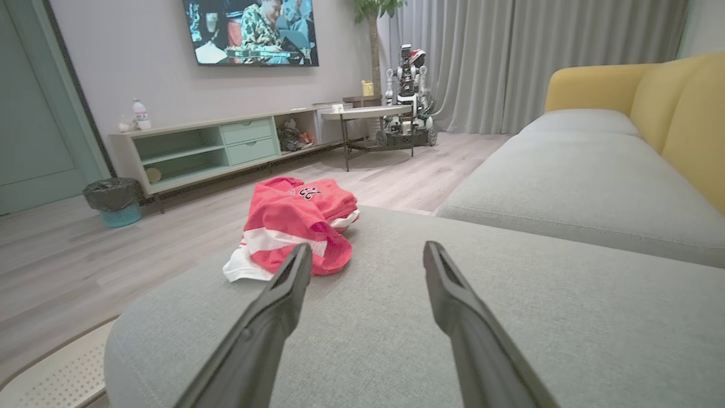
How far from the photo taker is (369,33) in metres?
3.462

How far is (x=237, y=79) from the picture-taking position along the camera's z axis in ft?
7.834

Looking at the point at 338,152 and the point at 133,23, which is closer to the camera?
the point at 133,23

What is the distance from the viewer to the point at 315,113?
265.2cm

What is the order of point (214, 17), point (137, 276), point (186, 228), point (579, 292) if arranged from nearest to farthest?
point (579, 292) < point (137, 276) < point (186, 228) < point (214, 17)

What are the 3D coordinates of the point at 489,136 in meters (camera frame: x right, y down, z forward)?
(1.483, -0.780, 3.309)

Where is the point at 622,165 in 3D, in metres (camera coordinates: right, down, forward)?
(0.696, -0.101, 0.738)

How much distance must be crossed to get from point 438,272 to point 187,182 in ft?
7.412

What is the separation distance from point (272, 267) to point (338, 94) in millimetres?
3186

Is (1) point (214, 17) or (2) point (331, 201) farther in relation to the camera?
(1) point (214, 17)

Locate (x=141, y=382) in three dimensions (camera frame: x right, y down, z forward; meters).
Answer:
(-0.232, 0.188, 0.285)

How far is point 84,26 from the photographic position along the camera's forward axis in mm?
1621

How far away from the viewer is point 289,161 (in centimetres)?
297.6

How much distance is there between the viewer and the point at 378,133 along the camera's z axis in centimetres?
317.7

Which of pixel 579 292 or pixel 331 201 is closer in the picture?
pixel 579 292

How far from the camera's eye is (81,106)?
167.6 centimetres

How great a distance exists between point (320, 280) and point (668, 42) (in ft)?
12.151

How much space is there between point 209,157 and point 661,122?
2816 millimetres

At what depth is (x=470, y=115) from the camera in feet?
11.811

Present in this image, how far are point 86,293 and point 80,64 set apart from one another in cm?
147.5

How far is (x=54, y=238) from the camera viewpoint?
1626 millimetres

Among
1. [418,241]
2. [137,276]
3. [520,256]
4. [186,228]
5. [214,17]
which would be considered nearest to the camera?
[520,256]

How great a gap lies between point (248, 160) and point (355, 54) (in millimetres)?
1992
